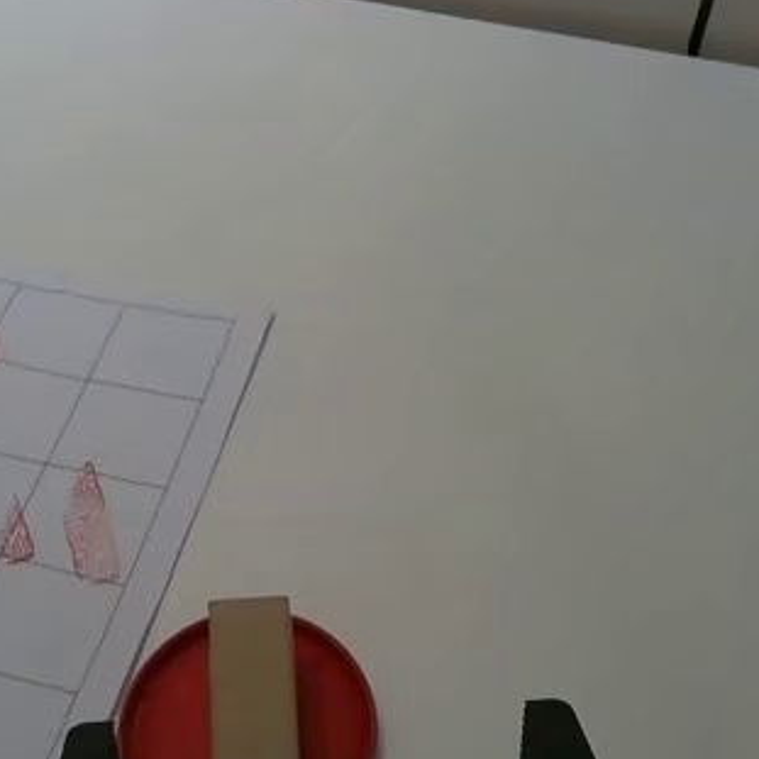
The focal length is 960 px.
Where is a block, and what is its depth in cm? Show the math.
Position in the image: (257, 755)
Opposite edges: (214, 716), (297, 712)
Size in pixels = √((297 − 214)² + (716 − 712)²) = 83 px
Actual size ≈ 1.8 cm
Distance = focal length × actual size / size in pixels = 960 × 1.8 / 83 = 20.8 cm
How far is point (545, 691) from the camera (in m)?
0.247
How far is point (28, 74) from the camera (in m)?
0.381
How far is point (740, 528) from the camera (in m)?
0.266
